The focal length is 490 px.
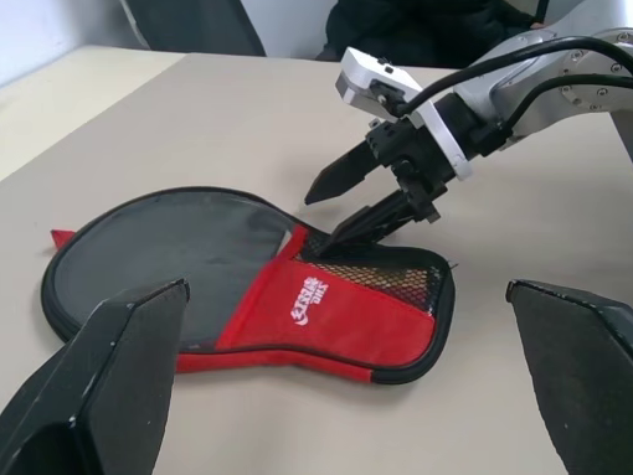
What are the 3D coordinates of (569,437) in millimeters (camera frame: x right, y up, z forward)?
(42, -33, 79)

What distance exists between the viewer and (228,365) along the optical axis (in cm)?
28.2

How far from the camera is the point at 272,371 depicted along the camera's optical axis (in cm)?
28.8

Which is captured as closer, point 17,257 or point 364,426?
point 364,426

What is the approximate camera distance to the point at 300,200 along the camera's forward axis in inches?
17.31

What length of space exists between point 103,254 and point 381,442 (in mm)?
242

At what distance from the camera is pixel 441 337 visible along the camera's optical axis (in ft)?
0.93

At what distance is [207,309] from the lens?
0.32 meters

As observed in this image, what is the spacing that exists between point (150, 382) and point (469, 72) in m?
0.27

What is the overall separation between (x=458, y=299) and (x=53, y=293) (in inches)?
10.98

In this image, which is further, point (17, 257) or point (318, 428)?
point (17, 257)

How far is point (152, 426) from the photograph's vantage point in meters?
0.08

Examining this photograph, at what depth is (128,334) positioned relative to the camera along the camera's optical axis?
0.234 ft

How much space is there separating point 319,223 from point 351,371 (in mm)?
164

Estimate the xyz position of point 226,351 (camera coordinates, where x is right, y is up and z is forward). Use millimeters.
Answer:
(-52, -66, 278)

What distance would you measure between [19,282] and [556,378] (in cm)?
37.9

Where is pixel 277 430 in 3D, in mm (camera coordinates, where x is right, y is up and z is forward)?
(-21, -104, 256)

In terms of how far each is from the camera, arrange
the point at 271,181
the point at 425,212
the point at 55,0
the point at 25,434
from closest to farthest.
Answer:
the point at 25,434
the point at 425,212
the point at 271,181
the point at 55,0

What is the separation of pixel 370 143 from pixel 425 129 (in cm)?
4.2

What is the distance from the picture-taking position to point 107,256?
359mm

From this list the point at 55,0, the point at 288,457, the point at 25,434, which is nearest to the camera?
the point at 25,434

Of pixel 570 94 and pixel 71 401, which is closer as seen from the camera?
pixel 71 401

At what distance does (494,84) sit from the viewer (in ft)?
1.01
